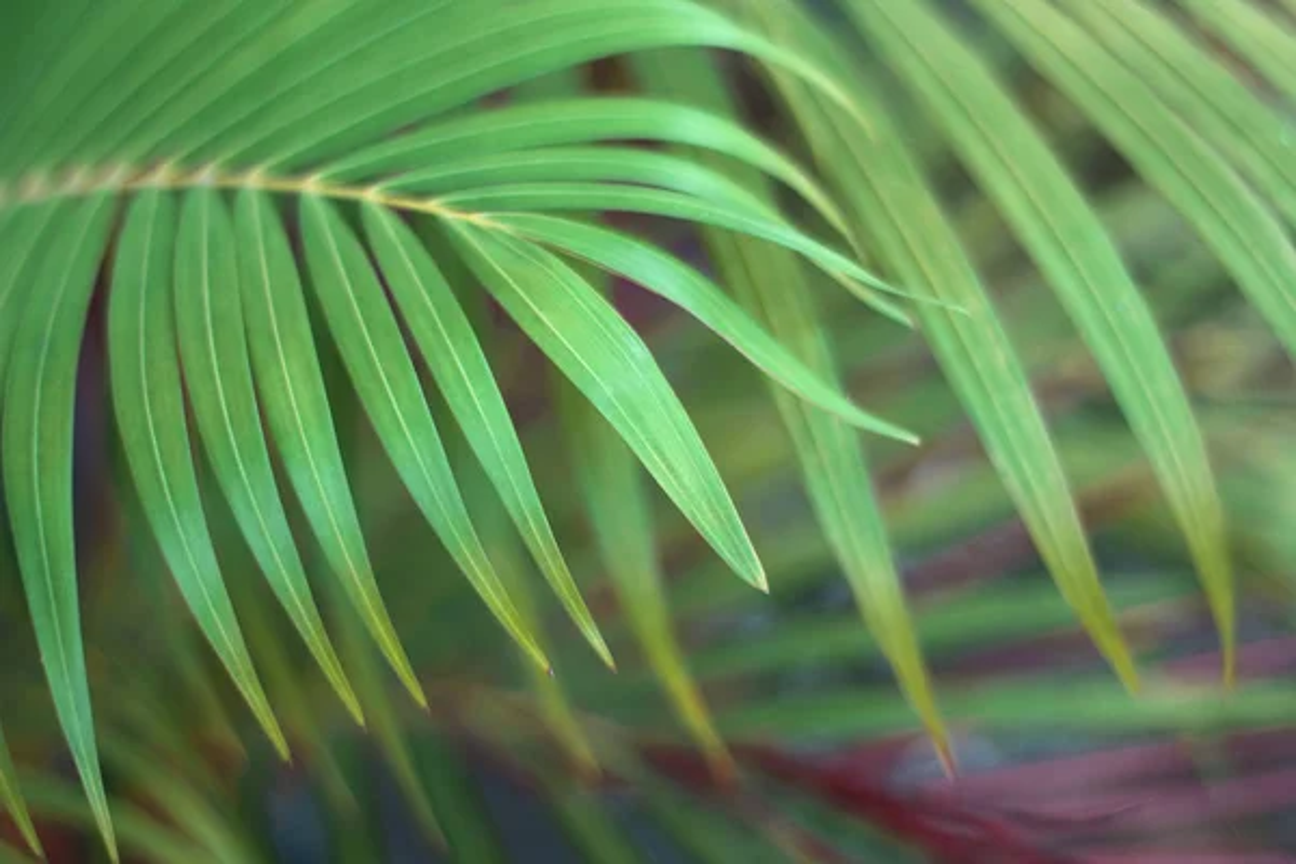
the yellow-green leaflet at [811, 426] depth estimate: 25.0 in.
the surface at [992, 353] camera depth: 24.4 in.
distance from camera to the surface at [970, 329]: 24.5 in.
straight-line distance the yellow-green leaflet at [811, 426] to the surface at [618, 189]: 5.1 in.
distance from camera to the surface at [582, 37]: 23.2 in.
